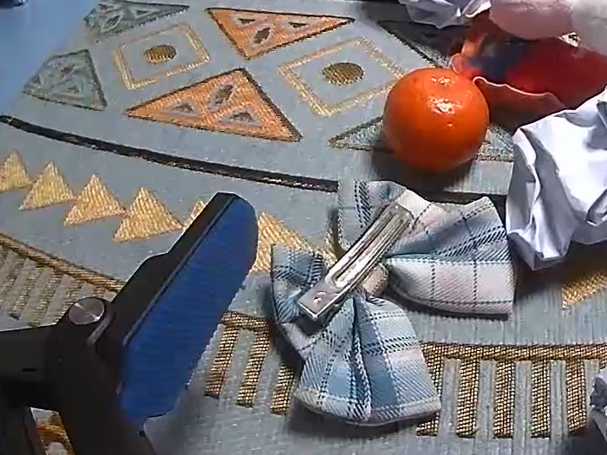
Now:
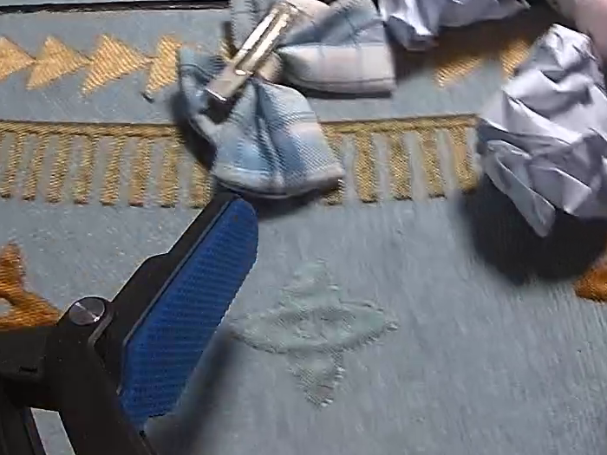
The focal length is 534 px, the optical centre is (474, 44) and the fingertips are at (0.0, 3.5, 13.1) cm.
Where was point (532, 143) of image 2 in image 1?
out of view
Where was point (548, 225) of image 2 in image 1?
out of view
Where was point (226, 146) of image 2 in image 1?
[315, 364]
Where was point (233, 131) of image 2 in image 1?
[324, 349]
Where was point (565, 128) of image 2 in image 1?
out of view
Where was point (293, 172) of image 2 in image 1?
[384, 404]
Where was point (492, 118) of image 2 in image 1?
out of view
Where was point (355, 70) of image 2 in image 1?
[469, 290]
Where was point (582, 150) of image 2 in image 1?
out of view
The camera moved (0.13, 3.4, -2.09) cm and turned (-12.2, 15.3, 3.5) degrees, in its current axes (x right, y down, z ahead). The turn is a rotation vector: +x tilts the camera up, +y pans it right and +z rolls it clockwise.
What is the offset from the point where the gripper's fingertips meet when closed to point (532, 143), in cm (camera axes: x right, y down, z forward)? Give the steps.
Match in image 1: out of view, so can't triangulate
Estimated depth ≈ 14.2 cm
Right of the camera = (x − centre x) × depth / focal length = (532 − 474) × 14.2 / 534 = 1.5 cm
Down from the camera = (y − centre y) × depth / focal length = (143 − 44) × 14.2 / 534 = 2.6 cm
Offset = (right, down, depth) − fingertips = (1.5, 2.6, 14.2) − (0.0, 3.5, 13.1) = (1.5, -0.9, 1.1) cm
Between the fingers? maybe
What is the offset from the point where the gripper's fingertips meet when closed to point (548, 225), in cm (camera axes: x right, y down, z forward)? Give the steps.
Match in image 1: out of view, so can't triangulate
Estimated depth ≈ 14.0 cm
Right of the camera ≈ 2.0 cm
Down from the camera ≈ 5.0 cm
Offset = (right, down, depth) − fingertips = (2.0, 5.0, 14.0) − (0.0, 3.5, 13.1) = (2.0, 1.5, 0.9) cm
Between the fingers? maybe
